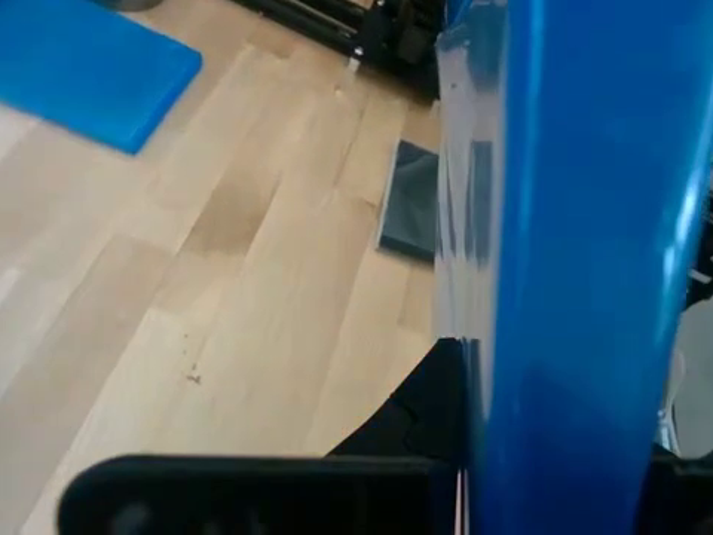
Are the camera and the spot at pixel (670, 263) separated by more than 2.2 cm?
=> yes
Tell me how far it is between the spot at pixel (278, 39) and the spot at pixel (670, 263).
=> roughly 58.2 cm
Range to the spot at pixel (40, 449)?
=> roughly 31.4 cm
